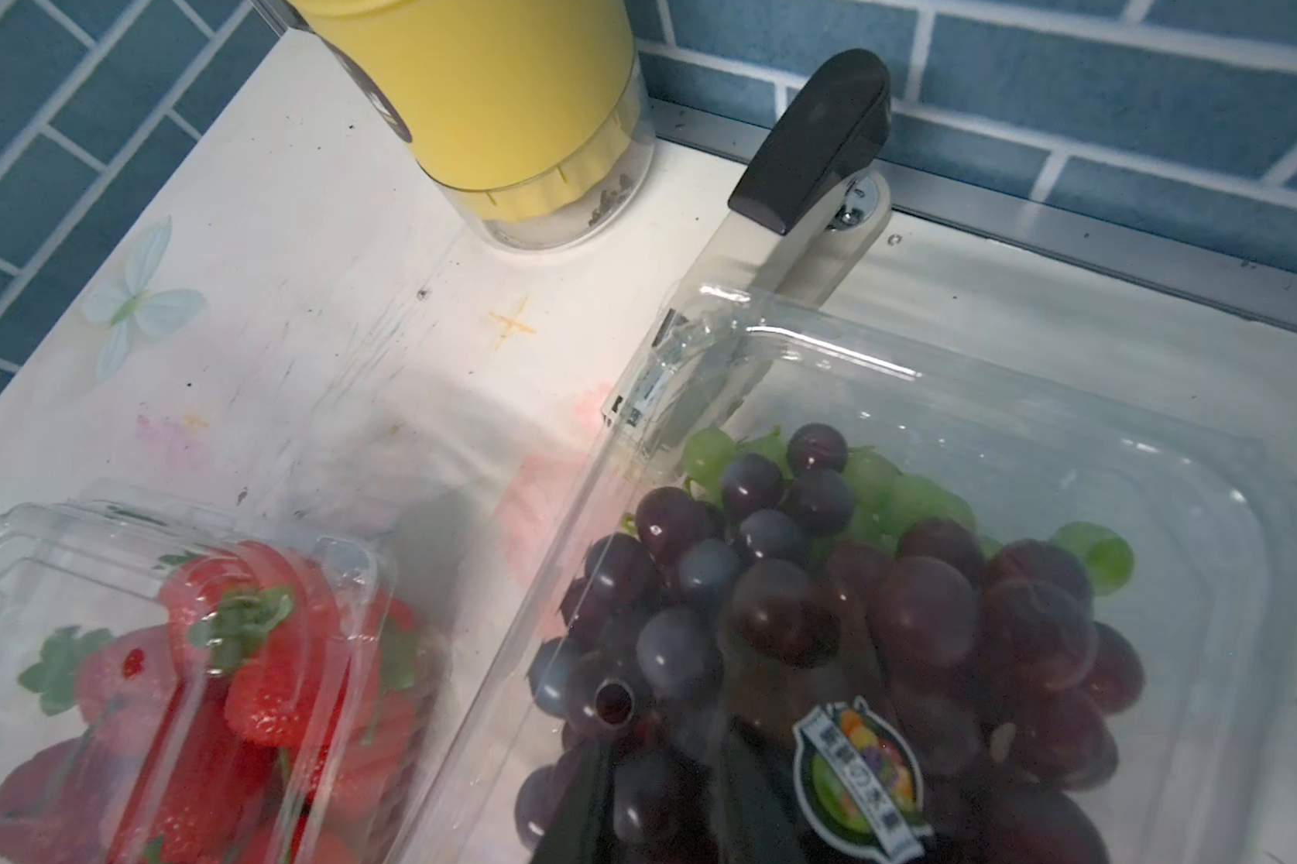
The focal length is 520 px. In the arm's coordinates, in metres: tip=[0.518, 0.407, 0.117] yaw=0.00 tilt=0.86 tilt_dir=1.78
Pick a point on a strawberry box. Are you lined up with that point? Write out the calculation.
Strawberry box: pixel (166, 702)
Going straight down, the gripper lands at: (668, 753)
Gap right in the picture ≈ -0.162 m
Gap up in the picture ≈ 0.006 m
Picture right, in the arm's axes = (cos(yaw), sin(yaw)) = (cos(0.00), sin(0.00)) = (1.000, 0.000)
Picture up, in the arm's axes = (-sin(yaw), cos(yaw)) = (0.000, 1.000)
Move = gap right × picture right + gap up × picture up = -0.162 × (1.000, 0.000) + 0.006 × (0.000, 1.000) = (-0.162, 0.006) m
New position = tip + move = (0.518, 0.407) + (-0.162, 0.006) = (0.356, 0.413) m
Distance to move = √((-0.162)² + 0.006²) = 0.162 m
Lined up (within 0.02 m)? 0.162 ≥ 0.02, so no
